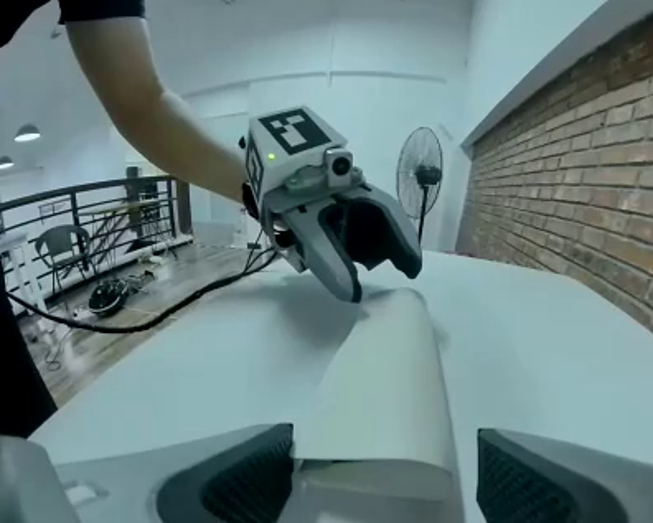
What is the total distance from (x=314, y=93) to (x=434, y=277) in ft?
9.966

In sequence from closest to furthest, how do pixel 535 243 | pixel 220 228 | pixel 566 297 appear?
pixel 566 297, pixel 535 243, pixel 220 228

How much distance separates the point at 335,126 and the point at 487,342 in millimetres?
2954

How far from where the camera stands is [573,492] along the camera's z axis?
0.022 metres

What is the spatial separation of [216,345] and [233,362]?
0.098 feet

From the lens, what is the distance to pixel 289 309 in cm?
26.4

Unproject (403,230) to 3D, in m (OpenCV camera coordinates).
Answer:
(0.069, -0.030, 0.223)

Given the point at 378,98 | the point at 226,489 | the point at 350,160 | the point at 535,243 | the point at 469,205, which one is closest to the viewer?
the point at 226,489

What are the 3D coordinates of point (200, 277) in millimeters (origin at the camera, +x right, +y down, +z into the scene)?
(-1308, 137, 2582)

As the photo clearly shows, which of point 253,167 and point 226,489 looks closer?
point 226,489

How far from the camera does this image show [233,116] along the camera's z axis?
123.89 inches

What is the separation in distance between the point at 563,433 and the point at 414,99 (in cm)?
296.2

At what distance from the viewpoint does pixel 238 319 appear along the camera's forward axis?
0.802ft

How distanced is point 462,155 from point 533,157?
1601 millimetres

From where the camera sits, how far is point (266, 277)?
1.142 ft

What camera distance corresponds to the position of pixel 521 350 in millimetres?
178

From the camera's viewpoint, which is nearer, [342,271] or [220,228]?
[342,271]

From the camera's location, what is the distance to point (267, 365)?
0.180 meters

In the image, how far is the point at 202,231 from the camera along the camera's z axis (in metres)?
3.789

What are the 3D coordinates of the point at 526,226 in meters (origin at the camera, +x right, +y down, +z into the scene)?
(0.852, -0.190, 0.880)

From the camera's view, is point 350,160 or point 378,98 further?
point 378,98

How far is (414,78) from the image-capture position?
2.280m

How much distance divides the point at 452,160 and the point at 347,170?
8.589 feet
